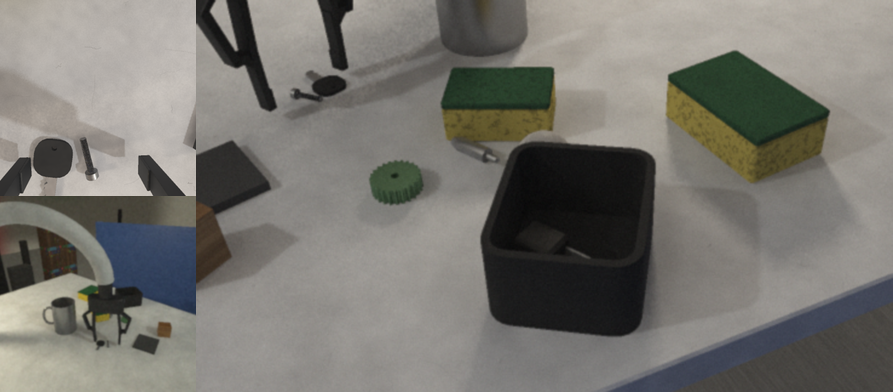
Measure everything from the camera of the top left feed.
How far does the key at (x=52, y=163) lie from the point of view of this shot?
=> ~12.6 centimetres
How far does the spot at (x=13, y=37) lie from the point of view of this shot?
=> ~11.7 centimetres
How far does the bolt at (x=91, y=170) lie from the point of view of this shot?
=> ~12.6 centimetres
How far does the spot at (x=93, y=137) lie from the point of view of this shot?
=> ~13.1 centimetres
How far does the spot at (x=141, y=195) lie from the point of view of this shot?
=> ~14.0 centimetres
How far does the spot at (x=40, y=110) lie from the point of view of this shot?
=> ~12.4 centimetres
